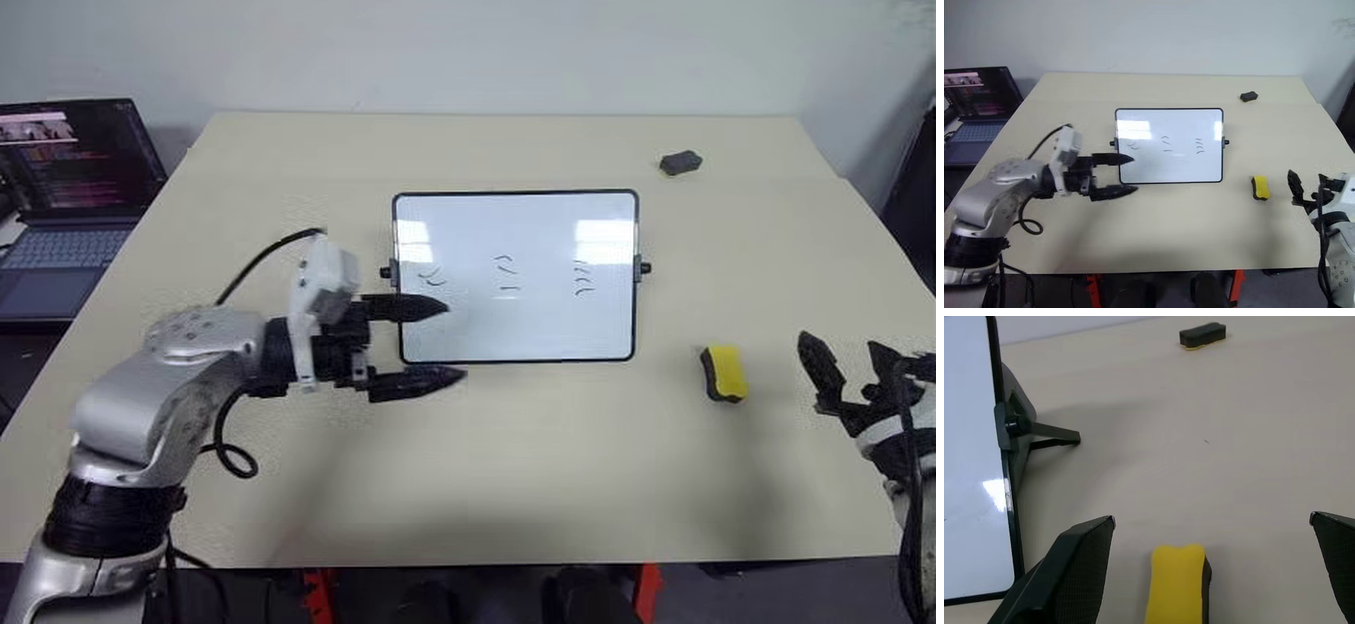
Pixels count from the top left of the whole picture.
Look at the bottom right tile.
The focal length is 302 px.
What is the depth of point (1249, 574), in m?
0.18
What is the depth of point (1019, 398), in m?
0.24
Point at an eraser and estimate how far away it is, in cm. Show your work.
Location: (1173, 618)
Edges: (1146, 609), (1208, 609)
Apparent size = 1208 − 1146 = 62 px
True size ≈ 3.3 cm
Depth = focal length × true size / apparent size = 302 × 3.3 / 62 = 16.1 cm
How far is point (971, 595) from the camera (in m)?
0.18
